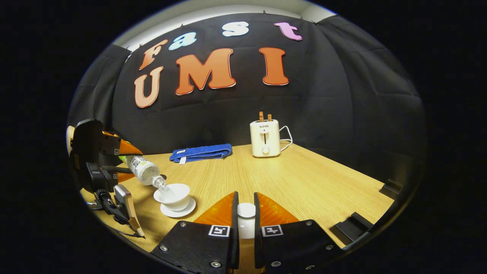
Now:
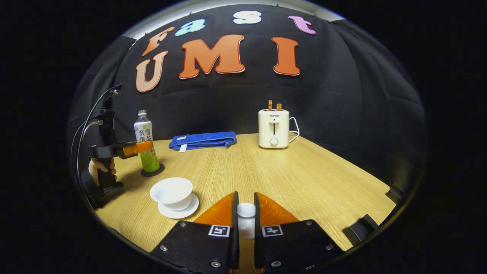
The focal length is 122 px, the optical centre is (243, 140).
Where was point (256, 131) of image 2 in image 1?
[249, 142]
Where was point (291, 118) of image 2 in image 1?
[284, 127]
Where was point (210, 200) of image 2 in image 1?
[206, 203]
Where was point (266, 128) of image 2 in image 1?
[257, 139]
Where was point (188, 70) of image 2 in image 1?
[183, 86]
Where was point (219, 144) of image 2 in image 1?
[216, 155]
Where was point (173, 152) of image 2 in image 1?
[174, 164]
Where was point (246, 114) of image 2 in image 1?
[240, 126]
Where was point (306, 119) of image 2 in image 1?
[298, 127]
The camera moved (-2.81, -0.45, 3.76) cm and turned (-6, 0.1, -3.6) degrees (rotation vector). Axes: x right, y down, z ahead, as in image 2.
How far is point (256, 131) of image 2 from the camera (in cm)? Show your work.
In image 1: (249, 142)
Lens distortion: small
Corrected for the turn = (249, 142) rotated by (6, -0.1, 3.6) degrees = (249, 130)
Shift in x = 249 - 256 = -7 px, too small to triangulate
Depth by eye ≈ 71.7 cm
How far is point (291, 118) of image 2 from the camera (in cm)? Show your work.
In image 1: (284, 127)
Lens distortion: small
Corrected for the turn = (284, 127) rotated by (6, -0.1, 3.6) degrees = (286, 117)
Shift in x = 286 - 291 = -5 px, too small to triangulate
Depth by eye ≈ 67.7 cm
